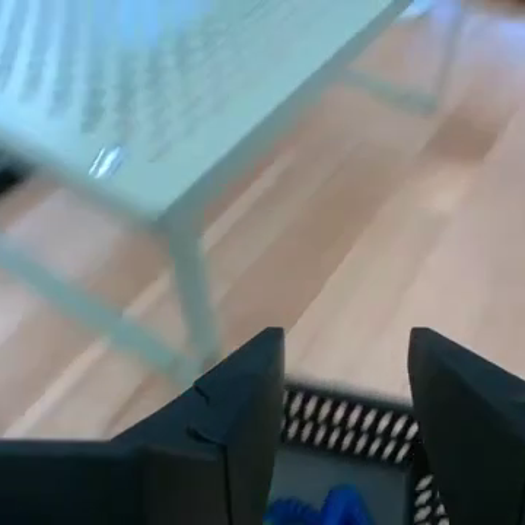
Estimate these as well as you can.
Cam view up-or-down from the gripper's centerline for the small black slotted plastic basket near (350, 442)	Down.
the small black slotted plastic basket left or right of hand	Right.
